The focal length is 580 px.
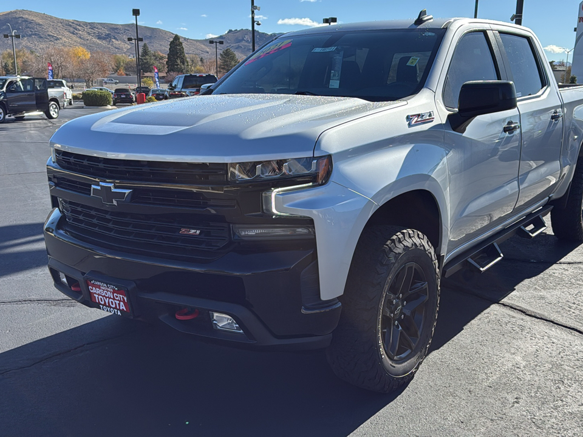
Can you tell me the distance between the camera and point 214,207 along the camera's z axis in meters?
2.47

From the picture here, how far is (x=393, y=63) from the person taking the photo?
3.55 m

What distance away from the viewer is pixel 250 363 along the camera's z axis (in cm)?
338

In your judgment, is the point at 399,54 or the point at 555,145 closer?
the point at 399,54

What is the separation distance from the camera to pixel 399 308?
2.95 meters

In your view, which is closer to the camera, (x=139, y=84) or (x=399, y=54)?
(x=399, y=54)

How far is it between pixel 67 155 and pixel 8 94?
902 inches

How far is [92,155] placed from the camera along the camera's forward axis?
2.82 m

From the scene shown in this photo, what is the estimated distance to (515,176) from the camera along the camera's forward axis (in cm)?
401

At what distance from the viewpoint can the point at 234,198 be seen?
95.4 inches

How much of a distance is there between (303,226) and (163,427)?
1.20 m

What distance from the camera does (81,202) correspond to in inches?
117

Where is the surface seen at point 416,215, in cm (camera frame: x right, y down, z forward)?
(71, -2, 321)

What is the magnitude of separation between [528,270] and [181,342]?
3054 mm

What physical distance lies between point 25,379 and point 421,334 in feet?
7.11

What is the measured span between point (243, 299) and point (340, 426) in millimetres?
839

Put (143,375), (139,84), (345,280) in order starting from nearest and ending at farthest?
(345,280), (143,375), (139,84)

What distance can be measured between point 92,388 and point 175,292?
980 millimetres

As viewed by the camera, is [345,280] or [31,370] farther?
[31,370]

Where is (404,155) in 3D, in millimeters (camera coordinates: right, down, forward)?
(561, -313, 2839)

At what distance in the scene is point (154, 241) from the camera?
2659 mm

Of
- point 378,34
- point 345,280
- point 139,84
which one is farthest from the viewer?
point 139,84

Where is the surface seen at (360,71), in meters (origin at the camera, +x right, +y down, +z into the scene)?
(0.44, -0.94, 3.68)
